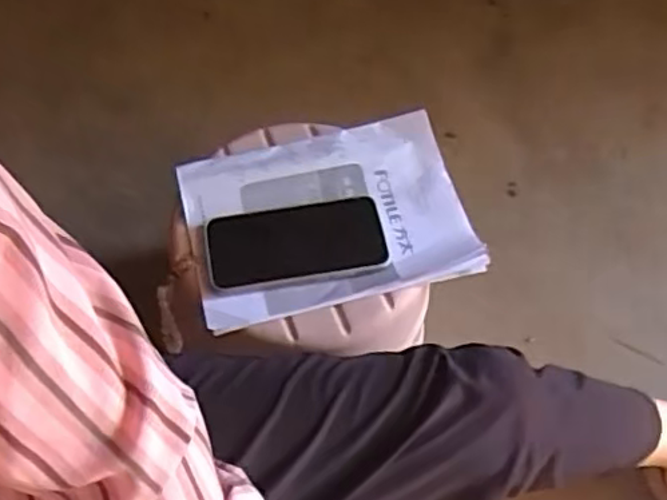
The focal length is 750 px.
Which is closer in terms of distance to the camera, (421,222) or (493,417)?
(493,417)

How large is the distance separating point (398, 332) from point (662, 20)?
792 mm

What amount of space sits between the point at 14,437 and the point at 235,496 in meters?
0.125

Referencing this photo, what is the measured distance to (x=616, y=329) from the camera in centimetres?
96.7

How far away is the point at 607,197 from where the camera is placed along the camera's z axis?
106.7 cm

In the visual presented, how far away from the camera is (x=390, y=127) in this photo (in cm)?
78.3

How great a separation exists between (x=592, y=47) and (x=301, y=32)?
0.445 m

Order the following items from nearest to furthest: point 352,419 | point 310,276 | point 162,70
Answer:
point 352,419, point 310,276, point 162,70

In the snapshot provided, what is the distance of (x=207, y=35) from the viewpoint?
1.277m

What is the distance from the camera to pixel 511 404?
533 mm

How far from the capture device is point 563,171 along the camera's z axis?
108.3 cm

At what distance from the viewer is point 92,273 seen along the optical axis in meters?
0.314

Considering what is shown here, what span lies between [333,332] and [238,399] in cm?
18.6

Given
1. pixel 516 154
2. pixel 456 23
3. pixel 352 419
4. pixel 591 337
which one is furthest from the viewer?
pixel 456 23

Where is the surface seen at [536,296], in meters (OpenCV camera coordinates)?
(0.261, 0.059, 0.984)

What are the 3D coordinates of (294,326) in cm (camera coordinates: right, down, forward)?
(-3.5, 6.9, 67.3)

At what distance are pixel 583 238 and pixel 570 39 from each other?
1.090ft

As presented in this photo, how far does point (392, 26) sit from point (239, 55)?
0.253 metres

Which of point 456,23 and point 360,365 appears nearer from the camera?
point 360,365

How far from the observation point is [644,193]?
1069mm

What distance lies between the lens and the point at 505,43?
119.1 cm

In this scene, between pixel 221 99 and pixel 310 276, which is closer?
pixel 310 276

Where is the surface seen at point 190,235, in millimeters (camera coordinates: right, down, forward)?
(-137, -13, 717)
